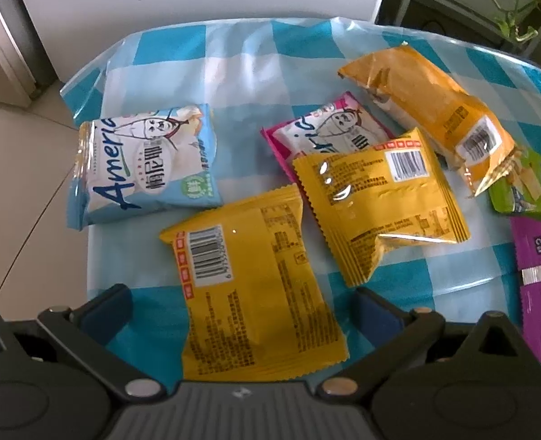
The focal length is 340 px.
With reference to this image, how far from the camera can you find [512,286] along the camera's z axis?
16.4cm

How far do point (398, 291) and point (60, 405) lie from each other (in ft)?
0.49

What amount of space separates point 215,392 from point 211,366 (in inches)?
2.70

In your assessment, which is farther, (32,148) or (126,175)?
(32,148)

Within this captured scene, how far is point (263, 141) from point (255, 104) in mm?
32

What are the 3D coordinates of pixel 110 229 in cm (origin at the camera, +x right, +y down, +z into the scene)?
(-8.0, 0.5, 15.5)

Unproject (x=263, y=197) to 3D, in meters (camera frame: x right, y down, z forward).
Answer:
(-0.003, -0.010, 0.153)

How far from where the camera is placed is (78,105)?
262mm

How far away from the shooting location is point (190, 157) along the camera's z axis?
162 mm

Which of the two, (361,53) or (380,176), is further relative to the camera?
(361,53)

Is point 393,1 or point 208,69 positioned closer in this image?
point 208,69

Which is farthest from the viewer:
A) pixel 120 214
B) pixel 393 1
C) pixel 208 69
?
pixel 393 1

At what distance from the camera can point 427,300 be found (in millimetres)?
156

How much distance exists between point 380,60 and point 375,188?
0.324 ft

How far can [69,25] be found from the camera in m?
0.37

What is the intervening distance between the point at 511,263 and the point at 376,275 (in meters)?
0.10

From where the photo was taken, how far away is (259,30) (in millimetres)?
246

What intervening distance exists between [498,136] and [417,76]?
0.202 feet

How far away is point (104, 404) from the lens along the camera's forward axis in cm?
5.2

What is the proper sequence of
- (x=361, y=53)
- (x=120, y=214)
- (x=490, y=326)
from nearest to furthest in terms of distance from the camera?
(x=490, y=326) < (x=120, y=214) < (x=361, y=53)

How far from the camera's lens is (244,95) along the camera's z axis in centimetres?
20.6

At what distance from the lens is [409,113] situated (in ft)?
0.60

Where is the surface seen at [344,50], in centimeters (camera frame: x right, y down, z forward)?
(6.3, -13.7, 24.5)
